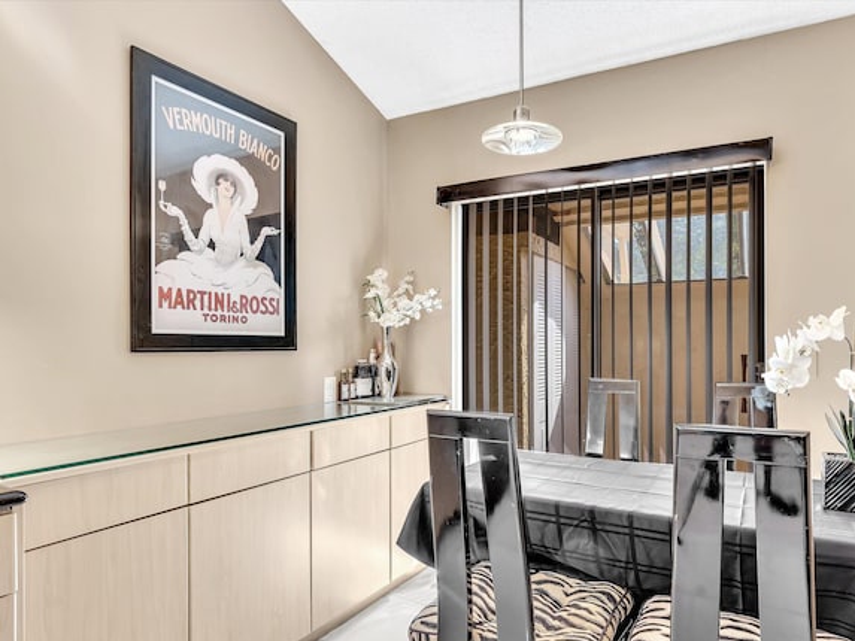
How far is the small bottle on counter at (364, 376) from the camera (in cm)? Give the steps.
Edges: (365, 360), (364, 398)
Real span ≈ 22.2 cm
Span in the image = √((365 - 364)² + (398 - 360)²) = 38 px
Focal length ≈ 550 px
Distance from the camera = focal length × real span / span in the image = 550 × 22.2 / 38 = 321.3 cm
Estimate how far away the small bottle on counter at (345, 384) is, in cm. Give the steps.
Edges: (344, 368), (344, 401)
Real span ≈ 18.8 cm
Span in the image = 401 - 368 = 33 px
Distance from the camera = focal length × real span / span in the image = 550 × 18.8 / 33 = 313.3 cm
